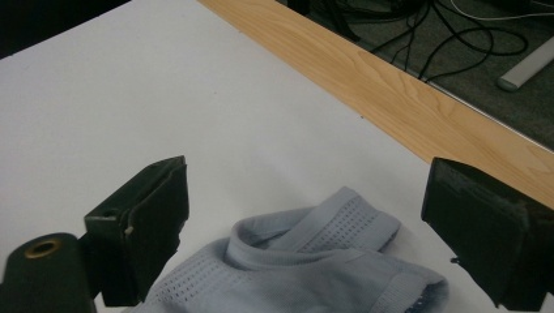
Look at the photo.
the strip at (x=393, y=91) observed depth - 305mm.
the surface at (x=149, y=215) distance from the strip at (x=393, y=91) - 295mm.
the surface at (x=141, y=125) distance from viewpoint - 288mm.
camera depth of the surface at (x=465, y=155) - 254mm.
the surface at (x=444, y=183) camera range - 83mm.
